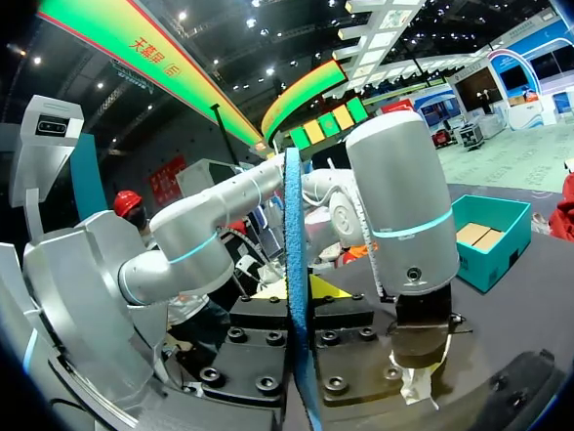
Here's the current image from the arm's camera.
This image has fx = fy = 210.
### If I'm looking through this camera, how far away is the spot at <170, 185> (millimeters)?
6874

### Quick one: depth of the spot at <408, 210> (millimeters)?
164

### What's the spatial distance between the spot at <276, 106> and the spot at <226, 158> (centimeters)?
271.9

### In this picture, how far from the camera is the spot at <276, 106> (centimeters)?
701.8

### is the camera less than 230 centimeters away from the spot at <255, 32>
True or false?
false

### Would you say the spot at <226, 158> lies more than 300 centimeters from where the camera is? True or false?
true

